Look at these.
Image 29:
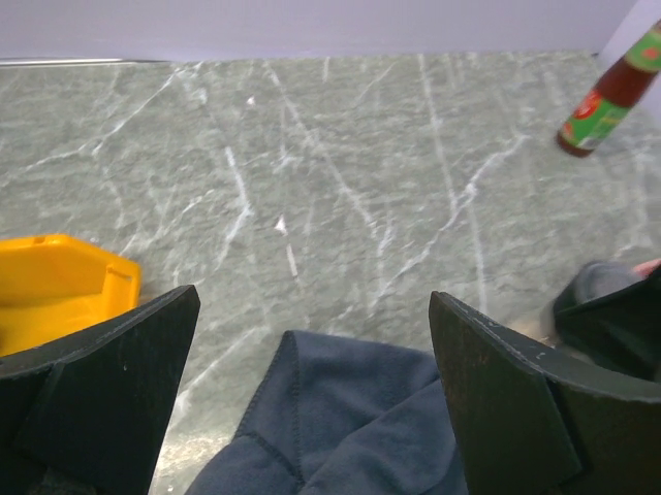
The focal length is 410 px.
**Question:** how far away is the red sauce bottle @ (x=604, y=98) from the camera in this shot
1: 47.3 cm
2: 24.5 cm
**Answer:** 1

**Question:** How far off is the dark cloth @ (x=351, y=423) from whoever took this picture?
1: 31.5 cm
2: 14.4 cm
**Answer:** 1

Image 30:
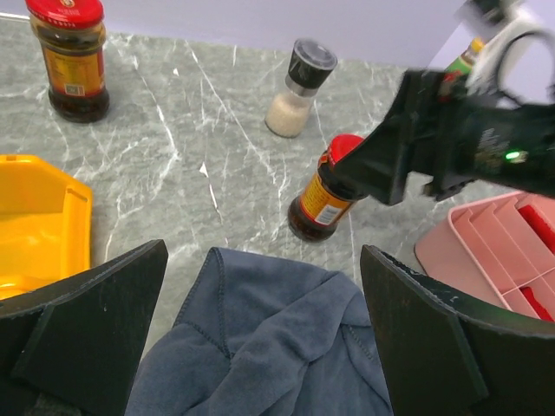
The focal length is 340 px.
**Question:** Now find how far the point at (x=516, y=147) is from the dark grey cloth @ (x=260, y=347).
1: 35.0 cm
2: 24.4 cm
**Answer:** 2

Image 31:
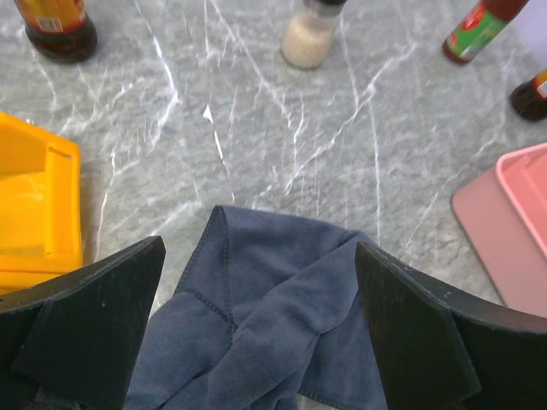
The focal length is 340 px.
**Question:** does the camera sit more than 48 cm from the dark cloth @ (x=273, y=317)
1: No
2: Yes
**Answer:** 1

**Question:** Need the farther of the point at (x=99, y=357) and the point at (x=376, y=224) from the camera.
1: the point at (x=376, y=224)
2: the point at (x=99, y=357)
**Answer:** 1

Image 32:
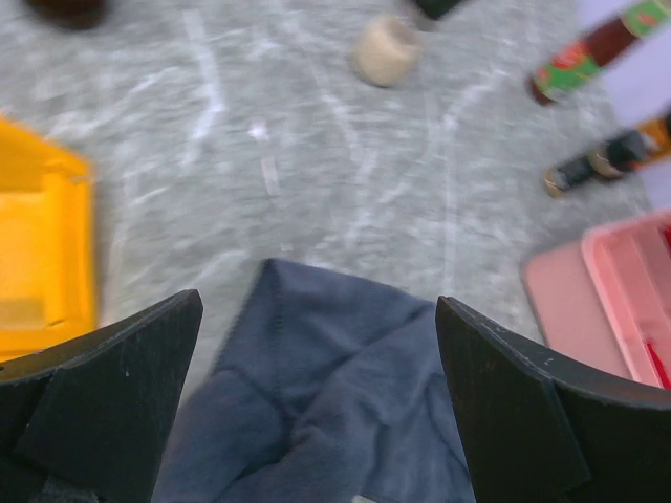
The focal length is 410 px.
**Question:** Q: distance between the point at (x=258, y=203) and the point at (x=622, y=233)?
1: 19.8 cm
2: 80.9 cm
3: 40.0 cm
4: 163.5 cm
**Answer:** 3

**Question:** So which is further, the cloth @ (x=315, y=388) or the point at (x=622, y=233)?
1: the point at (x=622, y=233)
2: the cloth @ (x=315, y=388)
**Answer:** 1

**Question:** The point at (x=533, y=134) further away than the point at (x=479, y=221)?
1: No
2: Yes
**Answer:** 2

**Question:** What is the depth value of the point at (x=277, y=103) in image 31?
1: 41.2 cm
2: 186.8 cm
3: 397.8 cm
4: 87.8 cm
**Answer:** 1

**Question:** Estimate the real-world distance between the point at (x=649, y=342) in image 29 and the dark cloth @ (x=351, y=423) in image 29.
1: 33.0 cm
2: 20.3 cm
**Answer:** 2

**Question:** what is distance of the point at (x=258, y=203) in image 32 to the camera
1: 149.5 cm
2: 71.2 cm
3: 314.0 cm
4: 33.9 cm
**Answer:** 4

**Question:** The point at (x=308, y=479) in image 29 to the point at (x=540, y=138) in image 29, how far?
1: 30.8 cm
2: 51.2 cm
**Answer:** 2

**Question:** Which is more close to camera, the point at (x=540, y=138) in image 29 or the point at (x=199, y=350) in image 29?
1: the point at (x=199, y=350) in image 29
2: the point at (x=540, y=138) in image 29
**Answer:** 1

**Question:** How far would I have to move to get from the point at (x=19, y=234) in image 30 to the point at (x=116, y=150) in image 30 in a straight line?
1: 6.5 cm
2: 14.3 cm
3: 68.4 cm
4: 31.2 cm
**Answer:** 2

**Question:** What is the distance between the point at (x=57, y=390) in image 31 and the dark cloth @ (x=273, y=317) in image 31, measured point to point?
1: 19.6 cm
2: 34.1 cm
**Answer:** 1

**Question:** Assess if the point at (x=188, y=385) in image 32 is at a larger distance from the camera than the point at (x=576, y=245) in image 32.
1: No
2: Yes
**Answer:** 1

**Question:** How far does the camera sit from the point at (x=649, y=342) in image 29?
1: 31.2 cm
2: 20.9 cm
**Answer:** 2

